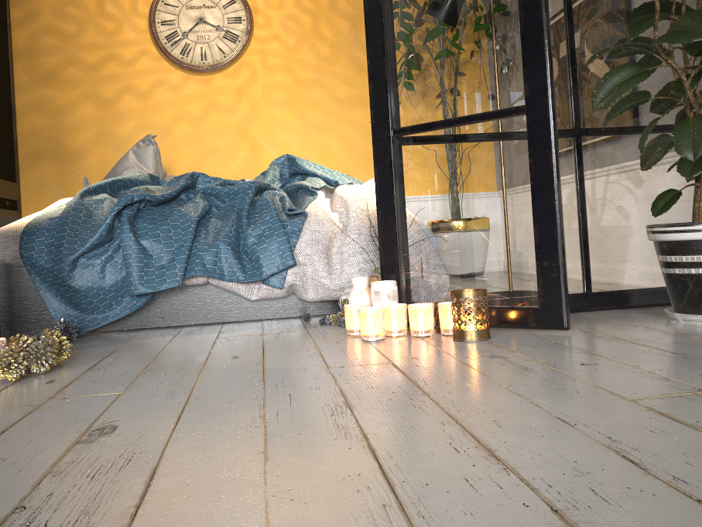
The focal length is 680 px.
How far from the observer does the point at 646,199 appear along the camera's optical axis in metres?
2.48

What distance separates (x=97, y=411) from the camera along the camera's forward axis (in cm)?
138

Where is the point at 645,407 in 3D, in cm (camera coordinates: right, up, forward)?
(49, -24, 117)

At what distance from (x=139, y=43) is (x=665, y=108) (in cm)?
374

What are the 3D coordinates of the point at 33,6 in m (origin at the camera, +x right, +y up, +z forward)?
(-2.22, 1.80, 4.68)

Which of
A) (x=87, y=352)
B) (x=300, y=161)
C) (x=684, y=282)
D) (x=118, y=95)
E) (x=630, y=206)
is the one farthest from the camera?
(x=118, y=95)

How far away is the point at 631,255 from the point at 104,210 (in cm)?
204

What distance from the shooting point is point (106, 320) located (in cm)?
265

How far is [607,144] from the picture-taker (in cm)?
245

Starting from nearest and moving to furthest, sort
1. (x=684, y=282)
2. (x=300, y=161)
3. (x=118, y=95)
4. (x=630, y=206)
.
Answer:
1. (x=684, y=282)
2. (x=630, y=206)
3. (x=300, y=161)
4. (x=118, y=95)

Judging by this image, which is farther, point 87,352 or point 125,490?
point 87,352

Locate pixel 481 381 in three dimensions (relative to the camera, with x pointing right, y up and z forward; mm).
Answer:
(268, -242, 1432)

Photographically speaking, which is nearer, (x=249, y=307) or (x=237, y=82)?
(x=249, y=307)

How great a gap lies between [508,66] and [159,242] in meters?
1.45

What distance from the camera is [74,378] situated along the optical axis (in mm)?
1757

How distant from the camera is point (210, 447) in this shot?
3.55 feet

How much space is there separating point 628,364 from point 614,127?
122 centimetres

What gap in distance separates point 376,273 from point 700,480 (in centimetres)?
175

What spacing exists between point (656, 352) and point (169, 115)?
13.0 feet

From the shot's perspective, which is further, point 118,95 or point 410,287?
point 118,95

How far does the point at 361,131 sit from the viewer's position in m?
5.00

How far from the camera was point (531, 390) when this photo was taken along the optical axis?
52.2 inches

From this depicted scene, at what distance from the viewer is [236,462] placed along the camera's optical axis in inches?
39.5
